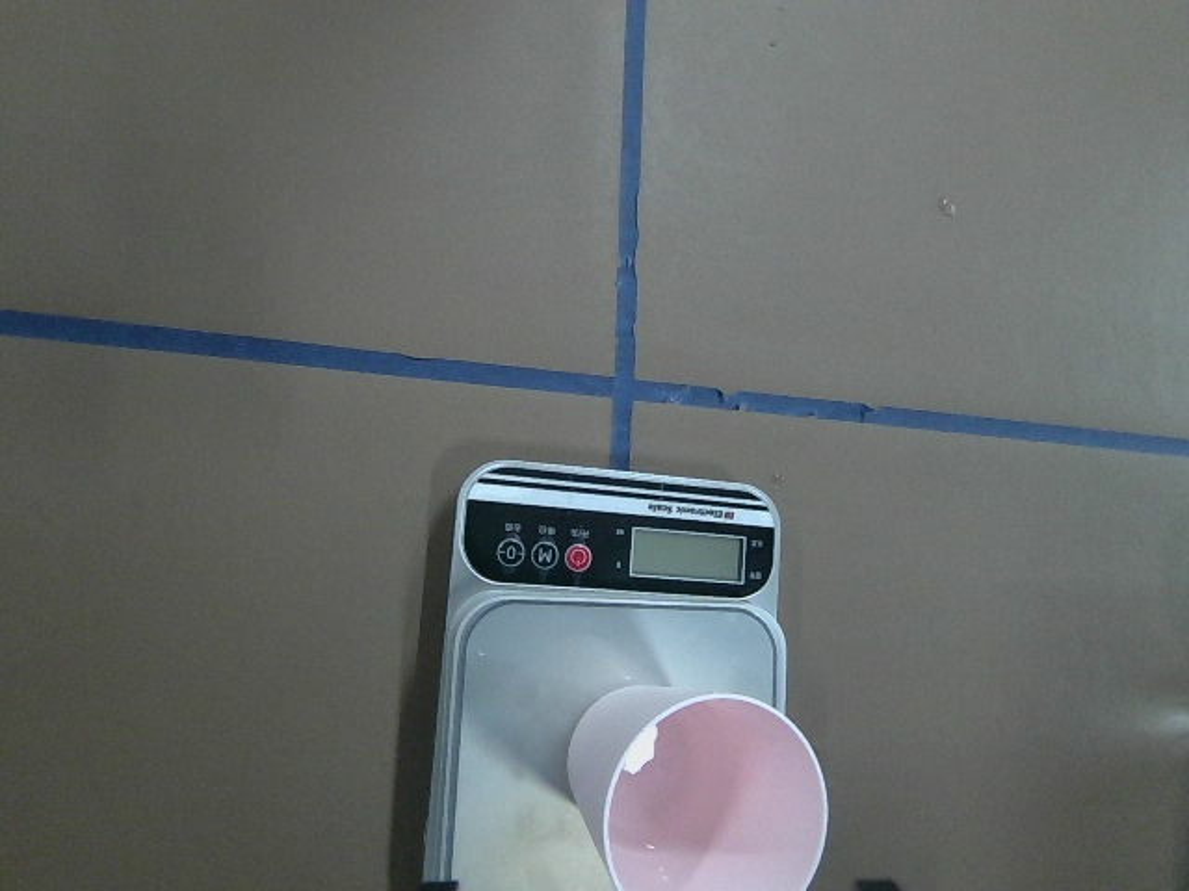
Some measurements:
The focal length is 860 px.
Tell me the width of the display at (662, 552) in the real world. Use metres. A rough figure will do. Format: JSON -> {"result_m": 0.02}
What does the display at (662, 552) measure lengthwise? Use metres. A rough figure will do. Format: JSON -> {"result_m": 0.05}
